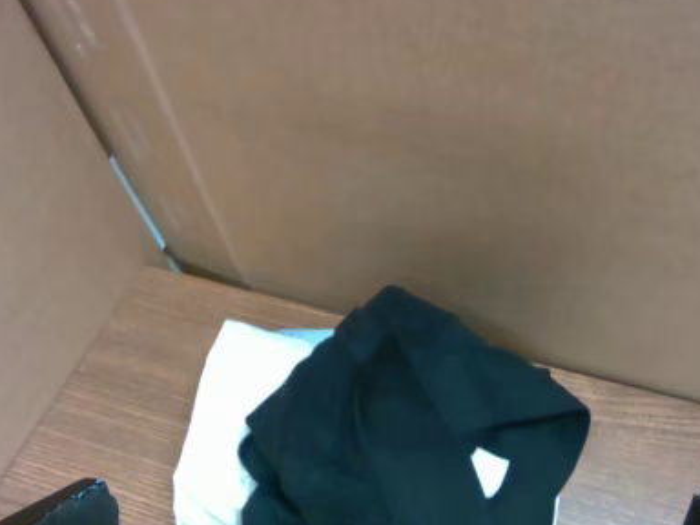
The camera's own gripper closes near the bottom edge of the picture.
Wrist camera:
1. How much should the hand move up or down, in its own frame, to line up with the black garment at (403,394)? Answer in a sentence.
It's 6.0 in down in the gripper's frame.
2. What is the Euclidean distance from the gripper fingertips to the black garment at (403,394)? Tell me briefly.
About 11.7 in from the black garment at (403,394).
